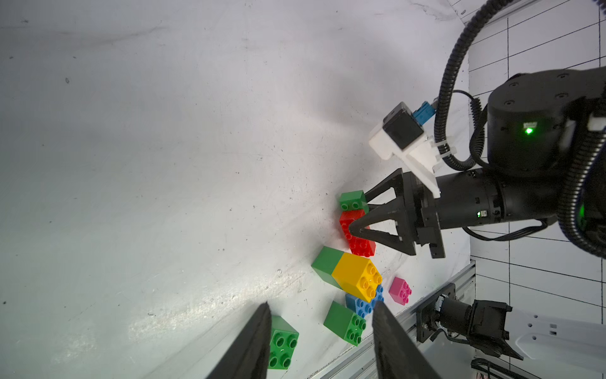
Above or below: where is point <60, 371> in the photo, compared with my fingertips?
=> Point <60, 371> appears below the fingertips in the photo.
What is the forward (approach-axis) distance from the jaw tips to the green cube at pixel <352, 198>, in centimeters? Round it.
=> 19 centimeters along the approach axis.
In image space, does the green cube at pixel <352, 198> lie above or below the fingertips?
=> In the shot, the green cube at pixel <352, 198> is above the fingertips.
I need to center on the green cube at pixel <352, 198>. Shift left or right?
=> The green cube at pixel <352, 198>? right.
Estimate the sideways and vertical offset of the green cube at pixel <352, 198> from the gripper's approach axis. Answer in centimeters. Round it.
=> Move 5 centimeters to the right and 5 centimeters down.
